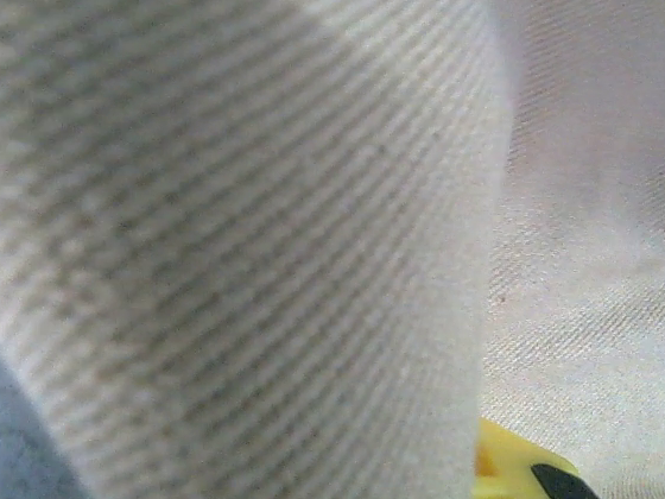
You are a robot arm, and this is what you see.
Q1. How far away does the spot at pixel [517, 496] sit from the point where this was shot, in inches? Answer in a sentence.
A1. Looking through the camera, the spot at pixel [517, 496] is about 2.2 in away.

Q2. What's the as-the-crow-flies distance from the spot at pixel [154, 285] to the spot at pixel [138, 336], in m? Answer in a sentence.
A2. The real-world distance between the spot at pixel [154, 285] and the spot at pixel [138, 336] is approximately 0.007 m.

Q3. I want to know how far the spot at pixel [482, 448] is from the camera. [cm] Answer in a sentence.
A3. The range from the camera to the spot at pixel [482, 448] is 6.6 cm.

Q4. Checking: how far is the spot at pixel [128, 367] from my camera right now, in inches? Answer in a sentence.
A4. The spot at pixel [128, 367] has a depth from the camera of 2.5 in.

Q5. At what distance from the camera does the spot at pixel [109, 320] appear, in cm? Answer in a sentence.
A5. From the lens, the spot at pixel [109, 320] is about 6.3 cm away.

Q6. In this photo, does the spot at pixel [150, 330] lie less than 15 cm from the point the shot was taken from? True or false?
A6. True

